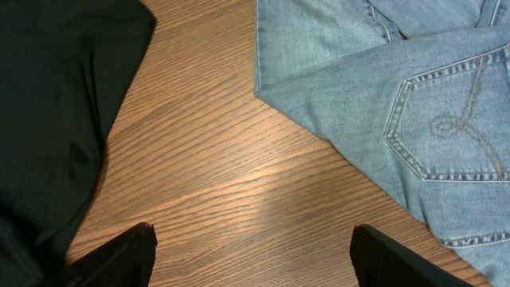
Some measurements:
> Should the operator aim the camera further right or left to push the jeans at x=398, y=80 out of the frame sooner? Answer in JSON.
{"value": "left"}
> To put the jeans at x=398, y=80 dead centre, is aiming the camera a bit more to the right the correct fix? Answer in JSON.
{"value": "yes"}
